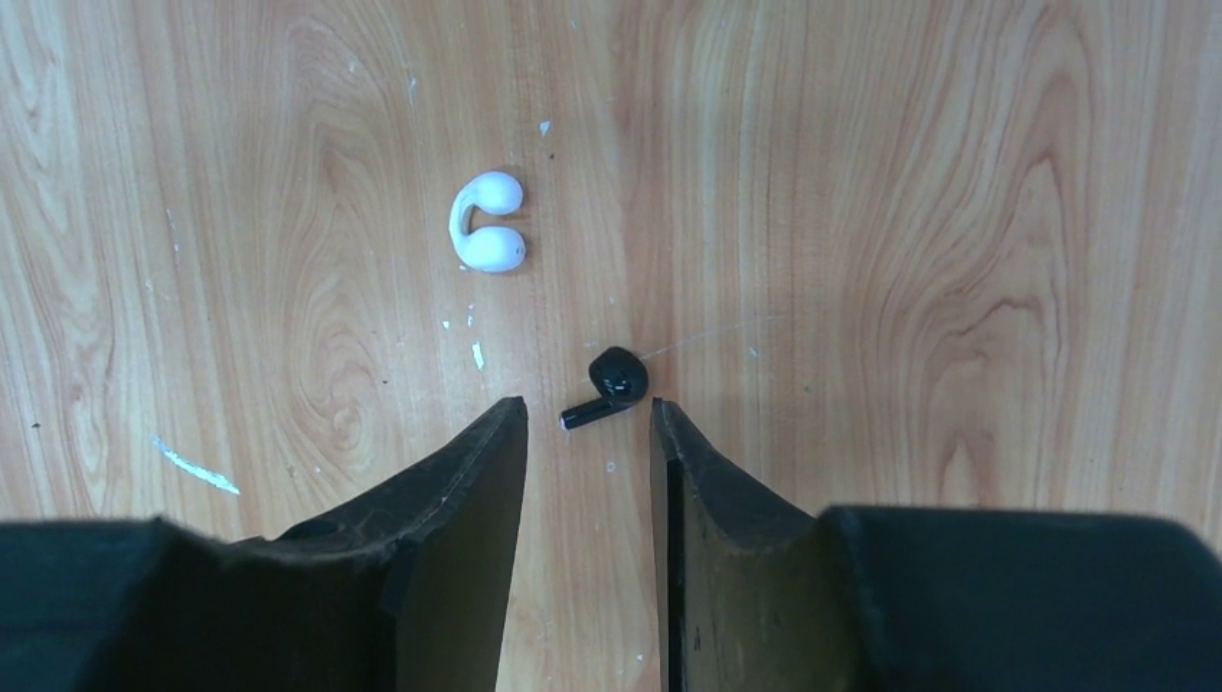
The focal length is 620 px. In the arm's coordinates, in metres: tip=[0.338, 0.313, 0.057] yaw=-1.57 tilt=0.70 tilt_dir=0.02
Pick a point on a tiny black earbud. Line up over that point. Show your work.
Tiny black earbud: at (617, 368)
Going straight down, the gripper lands at: (588, 382)
Error right in the picture ≈ 0.008 m
Error up in the picture ≈ 0.004 m
Picture right, in the arm's axes = (cos(yaw), sin(yaw)) = (cos(-1.57), sin(-1.57)) = (0.001, -1.000)
Picture up, in the arm's axes = (-sin(yaw), cos(yaw)) = (1.000, 0.001)
Move = error right × picture right + error up × picture up = 0.008 × (0.001, -1.000) + 0.004 × (1.000, 0.001) = (0.004, -0.008) m
Goal = tip + move = (0.338, 0.313) + (0.004, -0.008) = (0.342, 0.305) m
Length of the move = √(0.004² + (-0.008)²) = 0.009 m
Lined up to begin with (within 0.02 m)? 0.009 < 0.02, so yes
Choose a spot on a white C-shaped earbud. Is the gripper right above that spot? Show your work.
White C-shaped earbud: at (490, 248)
Going straight down, the gripper lands at: (588, 382)
Error right in the picture ≈ -0.026 m
Error up in the picture ≈ 0.039 m
Picture right, in the arm's axes = (cos(yaw), sin(yaw)) = (cos(-1.57), sin(-1.57)) = (0.001, -1.000)
Picture up, in the arm's axes = (-sin(yaw), cos(yaw)) = (1.000, 0.001)
Move = error right × picture right + error up × picture up = -0.026 × (0.001, -1.000) + 0.039 × (1.000, 0.001) = (0.039, 0.026) m
Goal = tip + move = (0.338, 0.313) + (0.039, 0.026) = (0.377, 0.339) m
Length of the move = √(0.039² + 0.026²) = 0.047 m
Lined up (within 0.02 m)? 0.047 ≥ 0.02, so no
